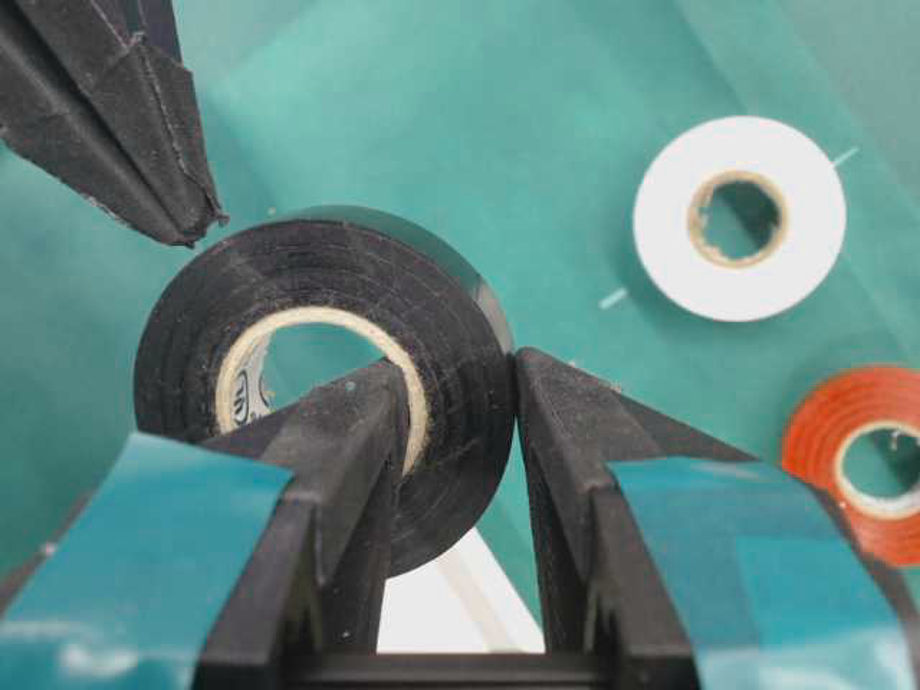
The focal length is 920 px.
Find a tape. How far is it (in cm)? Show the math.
Pixel: (762, 151)
Edges: (634, 219), (844, 219)
Apparent size = 844 - 634 = 210 px
Real size: about 7.7 cm
Distance = focal length * real size / apparent size = 920 * 7.7 / 210 = 33.7 cm
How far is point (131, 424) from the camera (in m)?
0.47
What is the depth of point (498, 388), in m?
0.15
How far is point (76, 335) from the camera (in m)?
0.48
